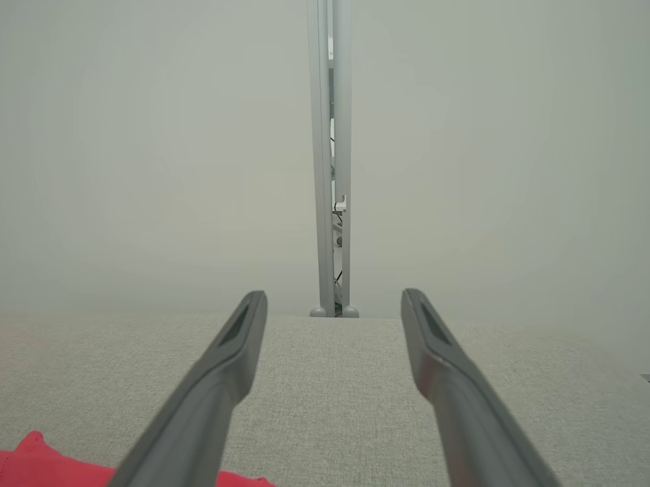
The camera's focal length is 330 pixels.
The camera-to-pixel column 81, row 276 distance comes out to 80.1 cm.
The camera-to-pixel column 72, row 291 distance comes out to 81.5 cm.
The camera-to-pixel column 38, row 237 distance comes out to 77.9 cm.
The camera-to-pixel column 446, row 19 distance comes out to 60.3 cm.
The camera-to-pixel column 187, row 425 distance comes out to 6.0 cm.
